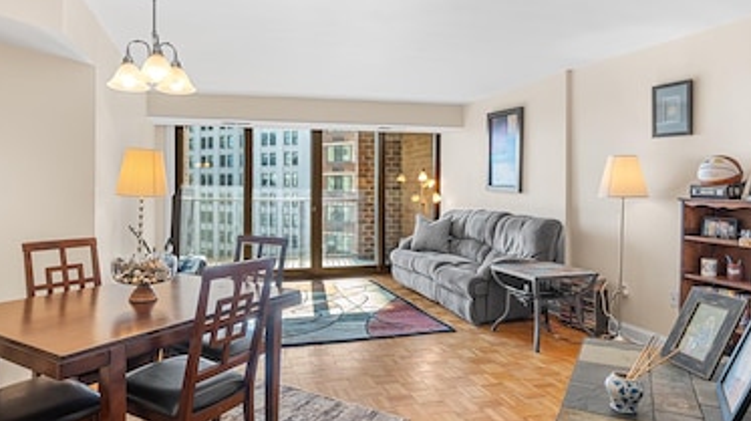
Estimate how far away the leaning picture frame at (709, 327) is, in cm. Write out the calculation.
Edge pixels: (723, 291), (685, 371)
True size: about 26.0 cm
Size in the image = sqrt((723 - 685)^2 + (371 - 291)^2) = 89 px
Focal length: about 530 px
Distance from the camera = focal length * true size / size in the image = 530 * 26.0 / 89 = 154.8 cm
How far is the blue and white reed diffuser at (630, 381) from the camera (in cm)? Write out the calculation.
Edge pixels: (660, 337), (612, 410)
True size: about 21.5 cm
Size in the image = sqrt((660 - 612)^2 + (410 - 337)^2) = 87 px
Distance from the camera = focal length * true size / size in the image = 530 * 21.5 / 87 = 131.0 cm
